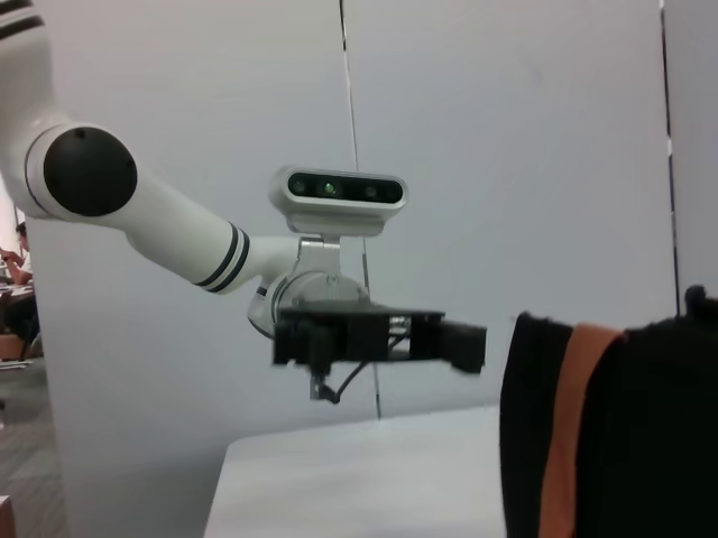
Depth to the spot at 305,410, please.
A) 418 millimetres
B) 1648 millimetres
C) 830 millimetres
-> C
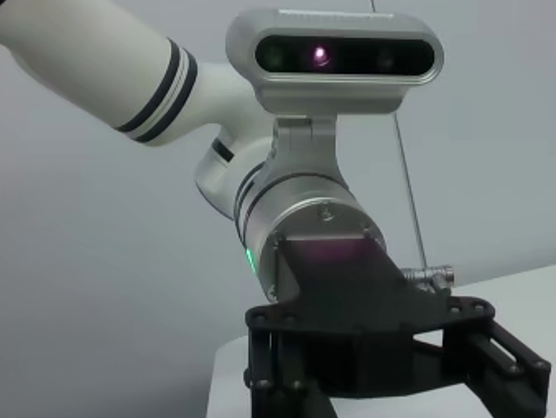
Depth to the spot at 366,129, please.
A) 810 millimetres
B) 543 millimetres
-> A
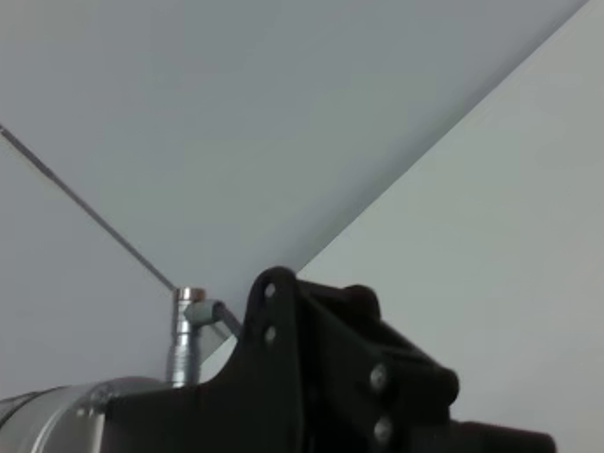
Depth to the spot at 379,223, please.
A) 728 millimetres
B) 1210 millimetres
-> A
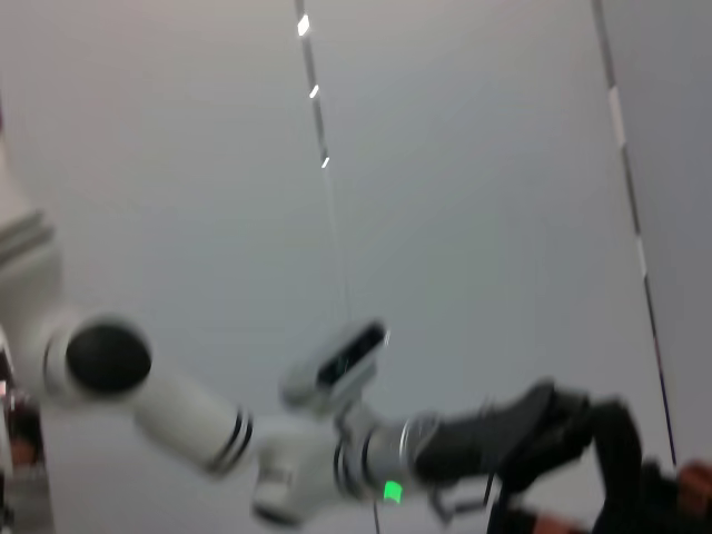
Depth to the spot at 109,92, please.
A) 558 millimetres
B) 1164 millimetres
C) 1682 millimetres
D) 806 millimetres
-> D
